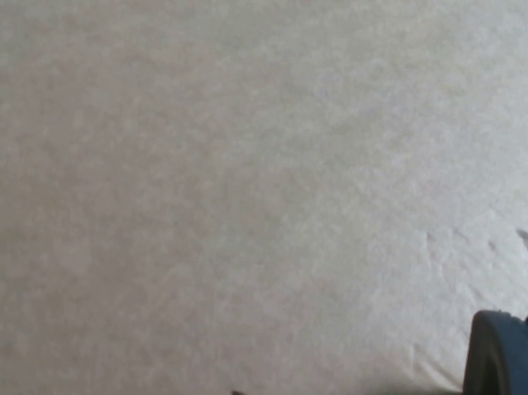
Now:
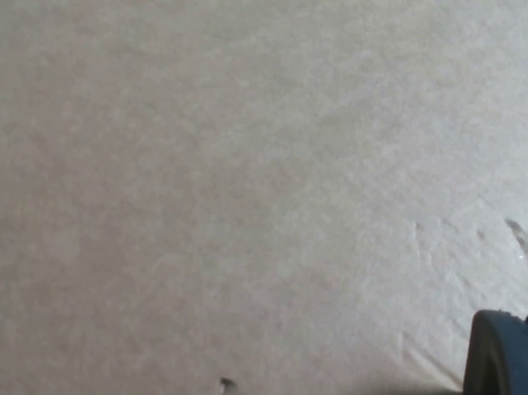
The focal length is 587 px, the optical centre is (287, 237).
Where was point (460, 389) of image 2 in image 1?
on the gripper
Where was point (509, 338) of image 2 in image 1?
on the gripper
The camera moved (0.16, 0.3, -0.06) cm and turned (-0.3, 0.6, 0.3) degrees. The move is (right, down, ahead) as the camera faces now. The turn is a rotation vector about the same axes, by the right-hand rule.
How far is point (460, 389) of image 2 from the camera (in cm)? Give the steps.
In image 1: it moves with the camera, so can't triangulate
Estimated depth ≈ 12.5 cm
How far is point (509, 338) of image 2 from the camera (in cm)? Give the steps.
In image 1: it moves with the camera, so can't triangulate
Estimated depth ≈ 10.2 cm
